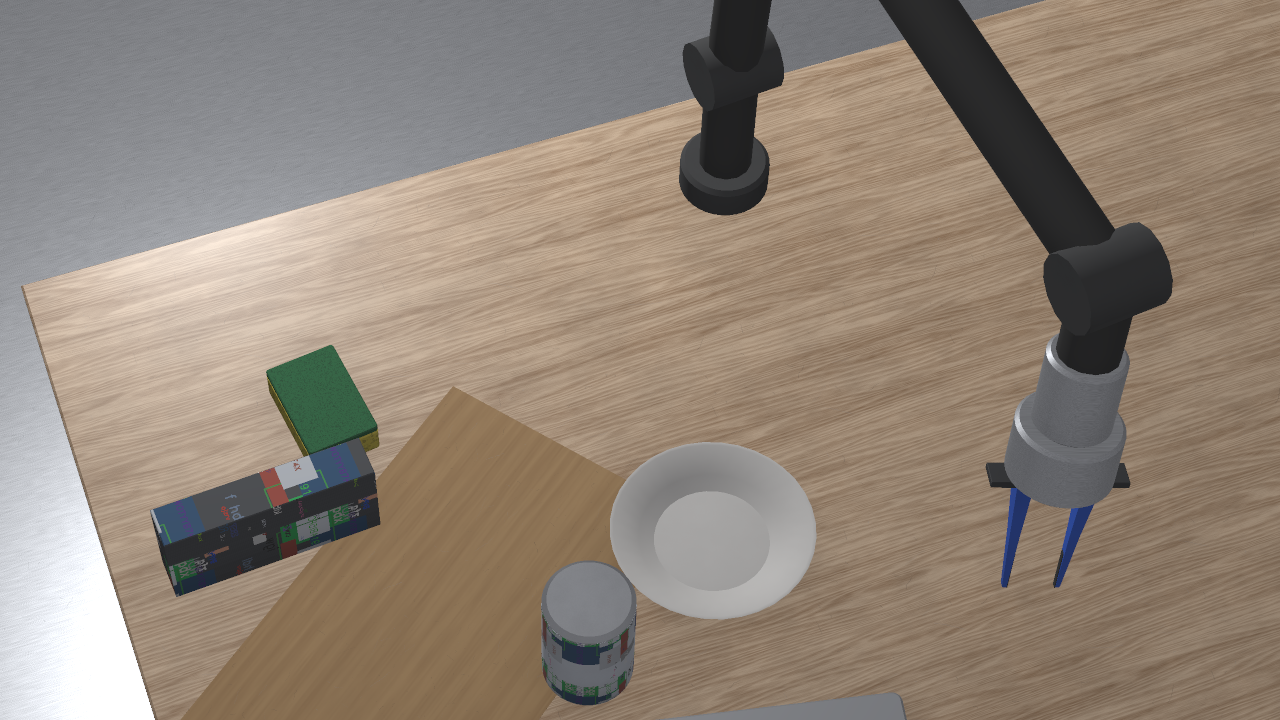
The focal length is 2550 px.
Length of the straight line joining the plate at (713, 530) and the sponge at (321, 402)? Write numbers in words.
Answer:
thirty-five centimetres
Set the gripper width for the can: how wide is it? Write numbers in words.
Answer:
seven centimetres
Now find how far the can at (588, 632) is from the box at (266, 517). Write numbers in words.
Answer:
twenty-nine centimetres
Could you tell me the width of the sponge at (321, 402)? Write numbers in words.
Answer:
seven centimetres
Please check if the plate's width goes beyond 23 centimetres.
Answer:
no
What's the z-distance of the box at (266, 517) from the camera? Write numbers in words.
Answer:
two hundred five centimetres
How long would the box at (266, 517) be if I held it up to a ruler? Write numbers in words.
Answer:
eighteen centimetres
